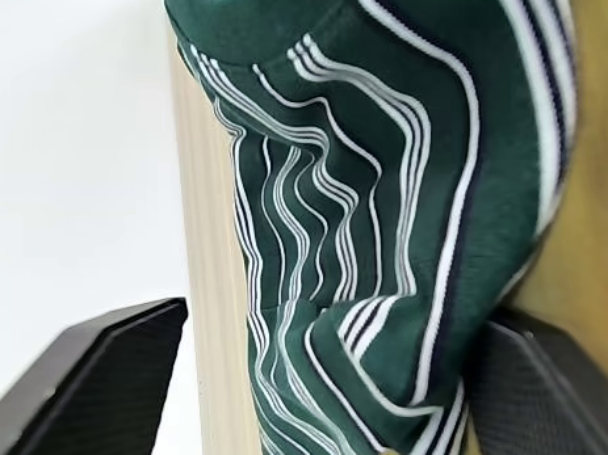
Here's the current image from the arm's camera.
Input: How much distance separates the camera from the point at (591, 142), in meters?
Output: 0.075 m
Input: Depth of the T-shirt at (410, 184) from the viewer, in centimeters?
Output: 8.4 cm
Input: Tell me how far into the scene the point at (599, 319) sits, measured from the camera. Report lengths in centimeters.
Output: 7.3 cm
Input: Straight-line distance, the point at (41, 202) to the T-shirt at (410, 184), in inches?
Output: 24.5 in
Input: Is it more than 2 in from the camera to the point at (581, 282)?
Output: yes
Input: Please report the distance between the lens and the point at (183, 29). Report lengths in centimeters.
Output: 12.6 cm
